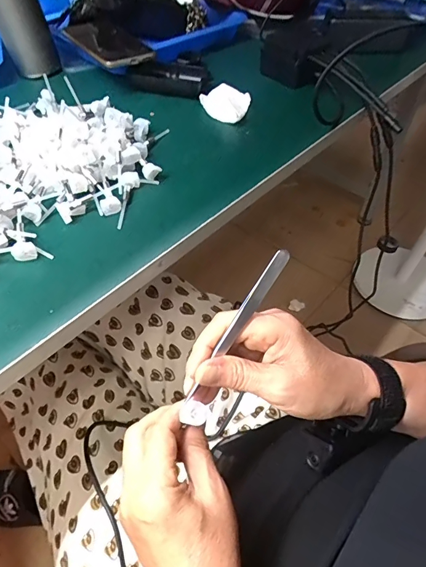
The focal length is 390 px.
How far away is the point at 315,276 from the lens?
1190 mm

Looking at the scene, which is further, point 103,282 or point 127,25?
point 127,25

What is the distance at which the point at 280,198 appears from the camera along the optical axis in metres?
1.387

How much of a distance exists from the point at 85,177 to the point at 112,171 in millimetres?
29

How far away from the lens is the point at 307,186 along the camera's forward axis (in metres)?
1.387

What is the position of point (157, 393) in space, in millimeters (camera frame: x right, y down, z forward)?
(-71, 141, 499)

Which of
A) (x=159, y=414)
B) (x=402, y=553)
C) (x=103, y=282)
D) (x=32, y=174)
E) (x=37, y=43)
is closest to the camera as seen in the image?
(x=402, y=553)

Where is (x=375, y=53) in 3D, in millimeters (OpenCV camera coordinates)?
(255, -360, 610)

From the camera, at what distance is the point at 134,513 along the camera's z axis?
0.229m

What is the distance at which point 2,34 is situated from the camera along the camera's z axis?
54.2 cm

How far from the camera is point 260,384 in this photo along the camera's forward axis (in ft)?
0.845

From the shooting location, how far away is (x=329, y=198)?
1373 millimetres

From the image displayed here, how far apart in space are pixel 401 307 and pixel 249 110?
0.851 m

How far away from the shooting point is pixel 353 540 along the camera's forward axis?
9.26 inches

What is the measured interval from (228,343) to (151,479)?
0.317ft

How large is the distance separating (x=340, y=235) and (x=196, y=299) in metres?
0.892

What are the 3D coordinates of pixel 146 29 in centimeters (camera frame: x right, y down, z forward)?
(-10.4, -39.4, 60.4)

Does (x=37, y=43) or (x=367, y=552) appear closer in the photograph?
(x=367, y=552)

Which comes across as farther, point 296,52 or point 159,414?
point 296,52

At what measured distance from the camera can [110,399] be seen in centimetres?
48.6

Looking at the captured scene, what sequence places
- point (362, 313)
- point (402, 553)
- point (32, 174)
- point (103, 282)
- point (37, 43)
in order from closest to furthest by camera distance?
point (402, 553)
point (103, 282)
point (32, 174)
point (37, 43)
point (362, 313)

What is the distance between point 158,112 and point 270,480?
17.35 inches

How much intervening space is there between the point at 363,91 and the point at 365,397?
1.284 ft
